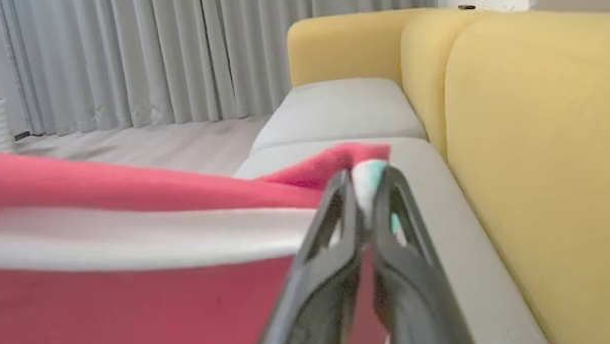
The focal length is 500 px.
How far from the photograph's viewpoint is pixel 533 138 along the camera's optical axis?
2.132 feet

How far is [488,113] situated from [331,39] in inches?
71.00

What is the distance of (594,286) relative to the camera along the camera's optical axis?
1.591ft

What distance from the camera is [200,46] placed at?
3489mm

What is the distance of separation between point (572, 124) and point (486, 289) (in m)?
0.248

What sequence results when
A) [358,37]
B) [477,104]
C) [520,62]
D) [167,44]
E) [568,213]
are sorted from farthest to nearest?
[167,44] > [358,37] > [477,104] > [520,62] > [568,213]

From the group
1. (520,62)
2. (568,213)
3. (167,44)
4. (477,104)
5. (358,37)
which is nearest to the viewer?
(568,213)

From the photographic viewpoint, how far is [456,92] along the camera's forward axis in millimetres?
1188

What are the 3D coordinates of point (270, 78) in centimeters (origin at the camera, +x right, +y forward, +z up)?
(-23.9, 351.8, 65.2)

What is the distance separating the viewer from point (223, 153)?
2.771 metres

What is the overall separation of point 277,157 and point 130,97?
2.638 metres

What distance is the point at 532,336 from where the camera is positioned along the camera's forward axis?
56.3cm

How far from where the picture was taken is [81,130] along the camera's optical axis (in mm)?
3734

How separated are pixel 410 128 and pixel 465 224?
29.16 inches

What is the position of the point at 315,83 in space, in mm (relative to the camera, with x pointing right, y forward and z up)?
(58, 2646, 467)

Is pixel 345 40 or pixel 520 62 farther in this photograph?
pixel 345 40

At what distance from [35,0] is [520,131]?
3.670 meters

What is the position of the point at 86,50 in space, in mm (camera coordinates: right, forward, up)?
(-1485, 3563, 837)

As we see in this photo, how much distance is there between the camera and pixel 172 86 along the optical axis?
11.780 ft

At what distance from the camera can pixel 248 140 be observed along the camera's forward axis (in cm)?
296.3

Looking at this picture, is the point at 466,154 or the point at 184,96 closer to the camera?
the point at 466,154

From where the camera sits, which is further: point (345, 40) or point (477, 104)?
point (345, 40)

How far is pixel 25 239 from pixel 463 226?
0.770 meters
